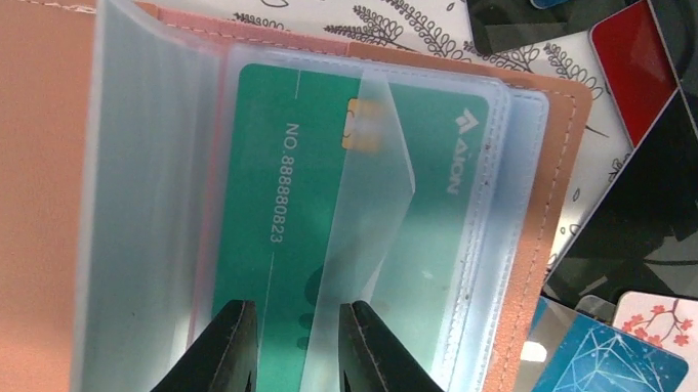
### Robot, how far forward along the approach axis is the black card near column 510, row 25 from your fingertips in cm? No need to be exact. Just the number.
4

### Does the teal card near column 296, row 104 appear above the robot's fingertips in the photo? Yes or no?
yes

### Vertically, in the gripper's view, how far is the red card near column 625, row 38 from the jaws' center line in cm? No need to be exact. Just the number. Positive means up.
+5

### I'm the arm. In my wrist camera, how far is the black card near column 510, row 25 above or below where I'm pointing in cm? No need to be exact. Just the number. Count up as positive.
+6

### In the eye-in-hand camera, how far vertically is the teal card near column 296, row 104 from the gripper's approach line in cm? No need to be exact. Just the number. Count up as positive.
+4

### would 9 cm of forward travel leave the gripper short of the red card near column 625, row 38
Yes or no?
no

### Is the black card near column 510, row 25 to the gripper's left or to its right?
right

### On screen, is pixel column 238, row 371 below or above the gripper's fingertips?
below

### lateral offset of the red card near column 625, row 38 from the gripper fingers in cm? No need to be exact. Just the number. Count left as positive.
-8

